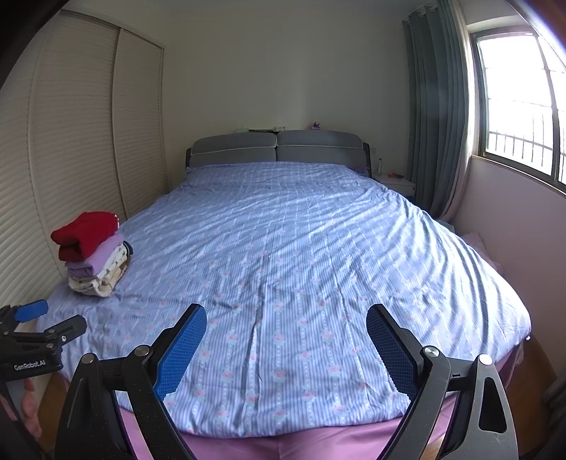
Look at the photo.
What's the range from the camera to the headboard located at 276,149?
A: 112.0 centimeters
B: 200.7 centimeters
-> B: 200.7 centimeters
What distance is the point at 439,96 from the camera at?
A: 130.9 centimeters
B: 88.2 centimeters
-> A: 130.9 centimeters
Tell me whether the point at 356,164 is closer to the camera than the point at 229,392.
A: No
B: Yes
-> A: No
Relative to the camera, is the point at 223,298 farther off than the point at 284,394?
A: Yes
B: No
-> A: Yes
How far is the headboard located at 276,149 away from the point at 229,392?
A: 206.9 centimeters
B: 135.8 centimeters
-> A: 206.9 centimeters
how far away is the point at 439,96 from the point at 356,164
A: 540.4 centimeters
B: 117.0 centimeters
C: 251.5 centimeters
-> B: 117.0 centimeters
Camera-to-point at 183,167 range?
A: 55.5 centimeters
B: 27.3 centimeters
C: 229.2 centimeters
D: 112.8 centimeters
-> C: 229.2 centimeters
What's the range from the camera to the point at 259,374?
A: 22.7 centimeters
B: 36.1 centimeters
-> B: 36.1 centimeters
